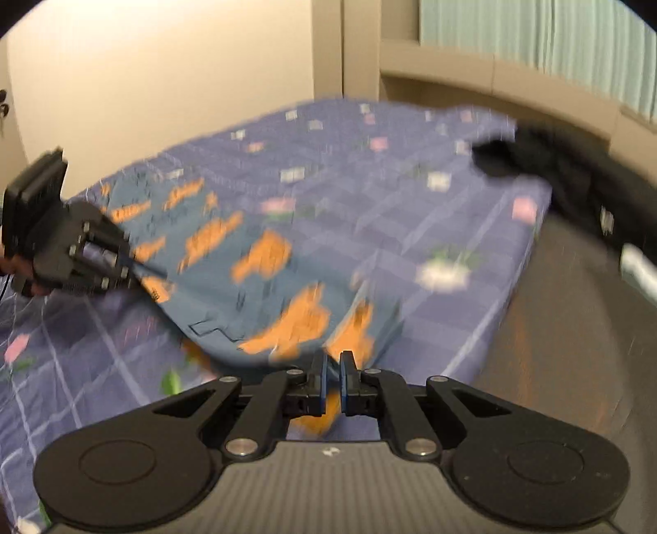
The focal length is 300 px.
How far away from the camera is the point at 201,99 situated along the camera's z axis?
138.9cm

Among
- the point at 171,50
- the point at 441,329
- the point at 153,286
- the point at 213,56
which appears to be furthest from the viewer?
the point at 213,56

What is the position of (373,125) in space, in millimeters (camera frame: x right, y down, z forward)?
(128, -457, 789)

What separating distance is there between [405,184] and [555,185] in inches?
14.00

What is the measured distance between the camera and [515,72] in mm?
1024

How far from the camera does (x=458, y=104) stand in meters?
1.464

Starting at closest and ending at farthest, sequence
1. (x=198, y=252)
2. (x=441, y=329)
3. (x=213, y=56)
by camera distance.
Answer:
(x=441, y=329) → (x=198, y=252) → (x=213, y=56)

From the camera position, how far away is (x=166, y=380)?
211 mm

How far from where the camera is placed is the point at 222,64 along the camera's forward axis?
1.338m

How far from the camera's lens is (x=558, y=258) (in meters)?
0.382

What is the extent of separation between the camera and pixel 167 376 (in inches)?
8.46

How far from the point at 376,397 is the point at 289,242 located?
0.267 meters

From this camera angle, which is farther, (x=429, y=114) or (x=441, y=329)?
(x=429, y=114)

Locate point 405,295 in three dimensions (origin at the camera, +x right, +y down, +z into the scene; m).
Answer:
(0.069, 0.010, 0.271)

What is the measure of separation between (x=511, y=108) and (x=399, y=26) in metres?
0.902

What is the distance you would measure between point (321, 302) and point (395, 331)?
0.070 metres

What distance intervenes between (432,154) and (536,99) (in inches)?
44.44

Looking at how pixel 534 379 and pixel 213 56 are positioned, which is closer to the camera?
pixel 534 379

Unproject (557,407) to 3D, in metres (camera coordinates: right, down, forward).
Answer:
(0.222, 0.120, 0.216)

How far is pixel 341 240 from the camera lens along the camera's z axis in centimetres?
34.7

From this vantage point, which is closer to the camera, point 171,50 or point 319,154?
point 319,154

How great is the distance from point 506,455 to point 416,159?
0.594m

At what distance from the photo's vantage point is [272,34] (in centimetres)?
141.5
